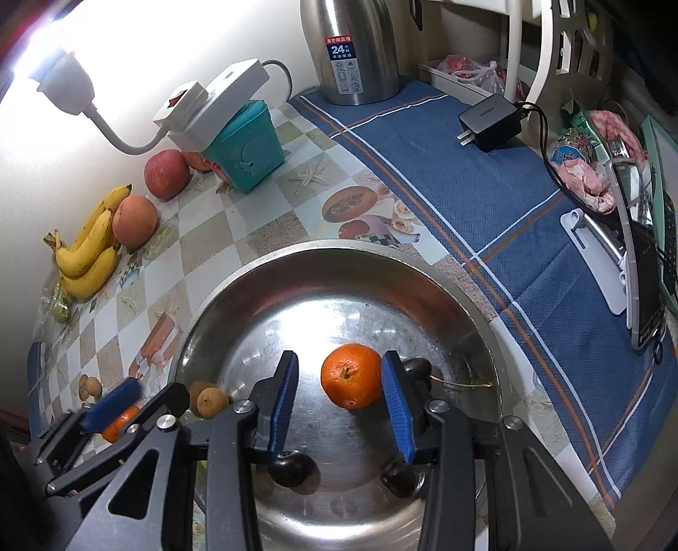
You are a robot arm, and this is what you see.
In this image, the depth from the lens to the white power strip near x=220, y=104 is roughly 17.4 cm.
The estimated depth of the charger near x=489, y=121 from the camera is 19.7 cm.
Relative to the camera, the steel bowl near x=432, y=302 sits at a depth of 15.8 cm.
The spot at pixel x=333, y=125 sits 29.4 cm from the camera.
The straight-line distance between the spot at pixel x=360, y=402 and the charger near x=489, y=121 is 29.1 cm.
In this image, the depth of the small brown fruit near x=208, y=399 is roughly 16.3 cm.
